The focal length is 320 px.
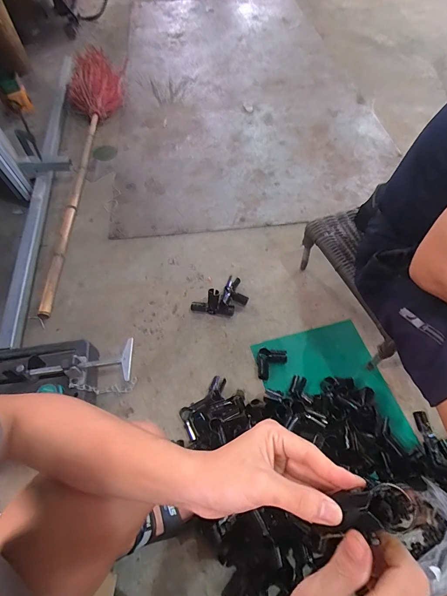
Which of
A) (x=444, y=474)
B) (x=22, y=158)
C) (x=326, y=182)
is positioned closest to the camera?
(x=444, y=474)

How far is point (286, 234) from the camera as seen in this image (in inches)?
45.56

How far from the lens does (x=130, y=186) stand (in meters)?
1.270

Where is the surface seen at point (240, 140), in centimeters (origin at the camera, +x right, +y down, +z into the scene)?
(7.8, -71.4, 146.0)

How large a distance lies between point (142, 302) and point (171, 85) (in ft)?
4.126

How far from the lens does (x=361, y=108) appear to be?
159.3 cm

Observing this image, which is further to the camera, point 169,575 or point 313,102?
point 313,102

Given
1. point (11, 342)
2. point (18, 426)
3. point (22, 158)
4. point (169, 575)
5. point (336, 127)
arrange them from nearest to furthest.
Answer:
point (18, 426), point (169, 575), point (11, 342), point (22, 158), point (336, 127)

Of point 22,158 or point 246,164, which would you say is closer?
point 22,158

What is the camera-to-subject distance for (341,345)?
0.908m

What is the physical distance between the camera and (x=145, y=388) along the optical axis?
0.844 m

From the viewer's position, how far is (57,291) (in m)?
1.009

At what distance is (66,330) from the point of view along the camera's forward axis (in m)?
0.946

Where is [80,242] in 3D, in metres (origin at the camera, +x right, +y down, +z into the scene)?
(-0.506, -0.198, 1.138)

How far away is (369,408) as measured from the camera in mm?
768

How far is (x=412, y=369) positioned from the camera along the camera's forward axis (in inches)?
24.11

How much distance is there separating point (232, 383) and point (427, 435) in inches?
19.19

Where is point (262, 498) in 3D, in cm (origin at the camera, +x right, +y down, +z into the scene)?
(3.2, 16.2, 26.0)

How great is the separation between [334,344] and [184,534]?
1.902 feet

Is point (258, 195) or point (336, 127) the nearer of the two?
point (258, 195)

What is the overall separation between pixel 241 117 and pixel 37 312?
4.085 ft

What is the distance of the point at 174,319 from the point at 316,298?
44.7 cm

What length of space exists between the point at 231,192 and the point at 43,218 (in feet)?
2.305
